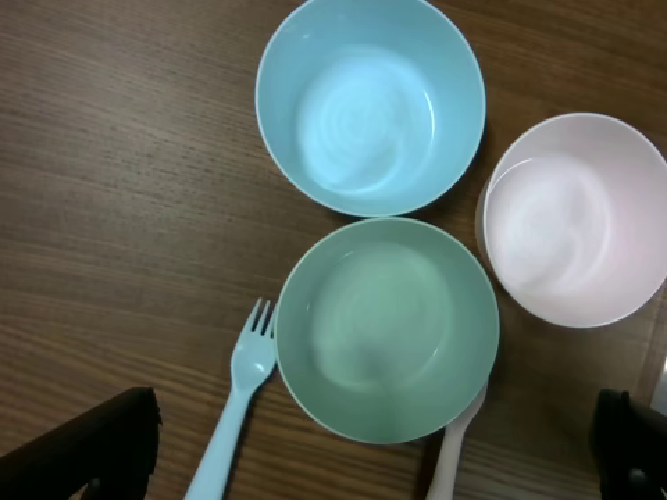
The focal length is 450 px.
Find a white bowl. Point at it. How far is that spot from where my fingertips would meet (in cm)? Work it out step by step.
Where the fingertips would meet: at (372, 410), depth ≈ 9.5 cm
White bowl: at (578, 215), depth ≈ 29.5 cm
Forward = object depth - fingertip depth = 29.5 - 9.5 = 20.0 cm
Right of the fingertips ≈ 13.3 cm
Down from the fingertips ≈ -5.7 cm
Distance = sqrt(forward^2 + right^2 + down^2) = sqrt(20.0^2 + 13.3^2 + (-5.7)^2) = 24.7 cm
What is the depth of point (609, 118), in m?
0.246
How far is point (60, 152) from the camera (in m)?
0.255
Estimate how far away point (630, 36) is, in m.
0.300
